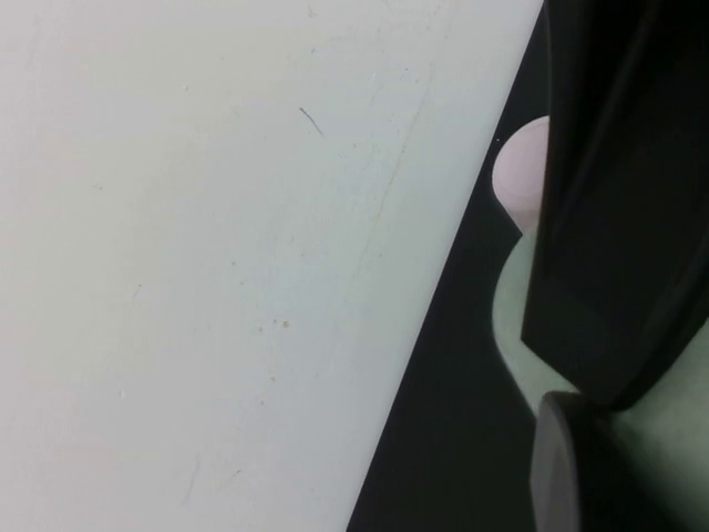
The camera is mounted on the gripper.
foreground pick, the spot at 455,170 vs the spot at 255,129: The spot at 255,129.
depth reading for the spot at 265,241: 19.1 inches.
the spot at 527,200 distance to camera: 14.5 inches.
camera depth of the spot at 305,365: 20.4 inches.
